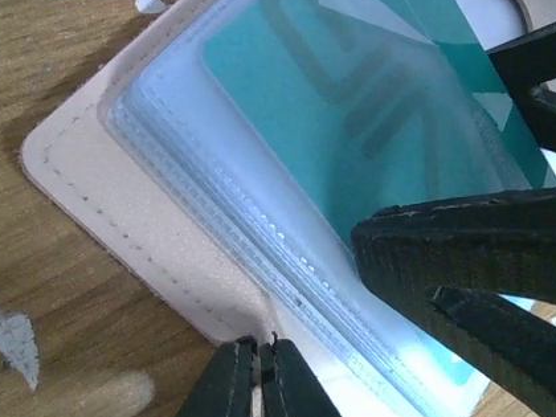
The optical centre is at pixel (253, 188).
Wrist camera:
How far is the teal credit card from the closed-fingertip point along each camera axis (x right, y down, z forward)? Report x, y, z in centimeters, measured from the fingertips.
=> (1.8, -5.7, 0.1)
